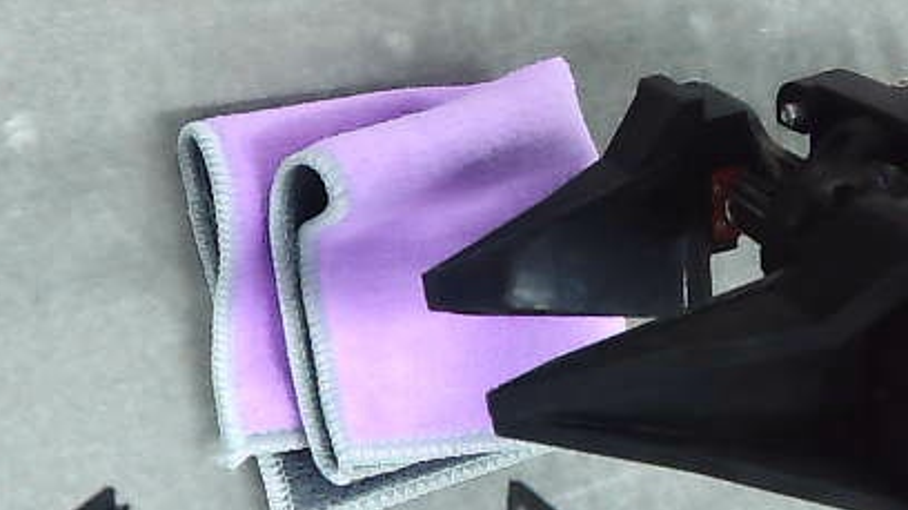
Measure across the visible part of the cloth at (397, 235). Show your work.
Physical size ≈ 12.0 cm
Endpoints: (374, 94), (440, 483)
Size in the image = √((440 − 374)² + (483 − 94)²) = 395 px
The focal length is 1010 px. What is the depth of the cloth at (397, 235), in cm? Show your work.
Depth = focal length × physical size / size in the image = 1010 × 12.0 / 395 = 30.7 cm
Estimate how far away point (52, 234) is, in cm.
28.6
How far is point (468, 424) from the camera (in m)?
0.310
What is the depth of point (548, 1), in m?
0.360
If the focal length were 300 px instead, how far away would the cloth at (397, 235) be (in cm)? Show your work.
Depth = focal length × physical size / size in the image = 300 × 12.0 / 395 = 9.1 cm
